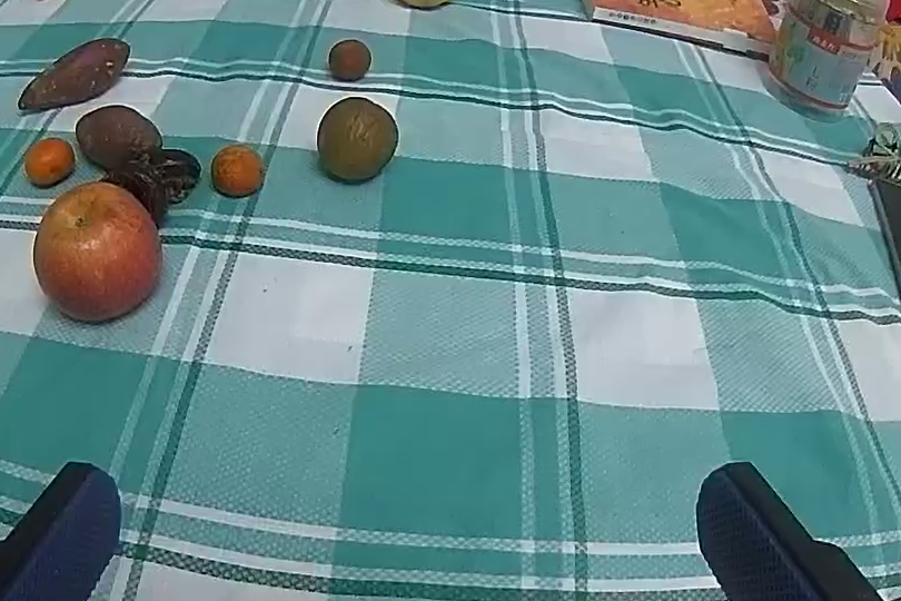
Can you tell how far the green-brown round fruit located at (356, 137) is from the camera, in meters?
0.391 m
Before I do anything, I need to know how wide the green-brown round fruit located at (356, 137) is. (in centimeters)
4.7 cm
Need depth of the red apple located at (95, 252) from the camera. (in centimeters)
29.7 cm
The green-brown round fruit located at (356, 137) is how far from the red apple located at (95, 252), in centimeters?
16.4 cm
